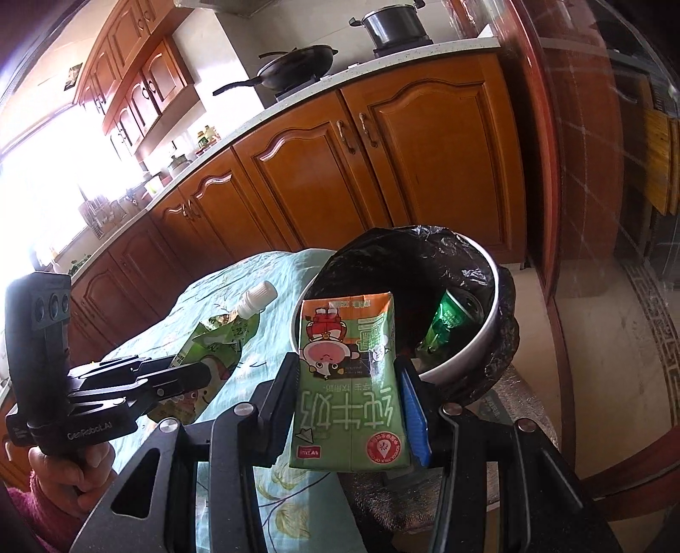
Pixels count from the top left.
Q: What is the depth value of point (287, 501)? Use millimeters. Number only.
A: 147
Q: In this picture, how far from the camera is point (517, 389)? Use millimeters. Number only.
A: 382
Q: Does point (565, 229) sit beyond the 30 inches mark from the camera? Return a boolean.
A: False
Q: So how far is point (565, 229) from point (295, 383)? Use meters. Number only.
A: 0.700
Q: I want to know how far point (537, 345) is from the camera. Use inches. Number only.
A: 24.0
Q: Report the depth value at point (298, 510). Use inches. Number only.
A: 5.5
